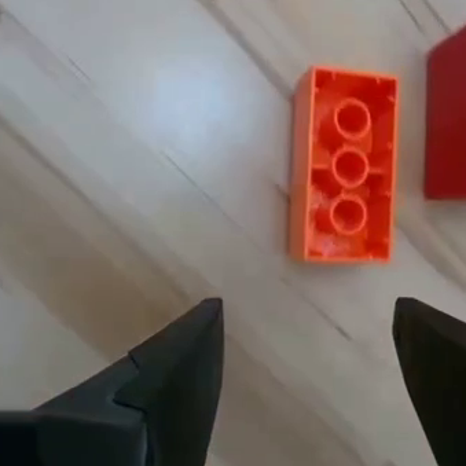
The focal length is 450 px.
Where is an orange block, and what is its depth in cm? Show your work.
Location: (344, 99)
Endpoints: (339, 261), (347, 70)
Span in the image = √((347 - 339)² + (261 - 70)²) = 191 px
Actual span ≈ 6.4 cm
Depth = focal length · actual span / span in the image = 450 · 6.4 / 191 = 15.1 cm
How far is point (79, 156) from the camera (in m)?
0.15
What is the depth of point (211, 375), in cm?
9.0
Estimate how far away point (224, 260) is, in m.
0.17
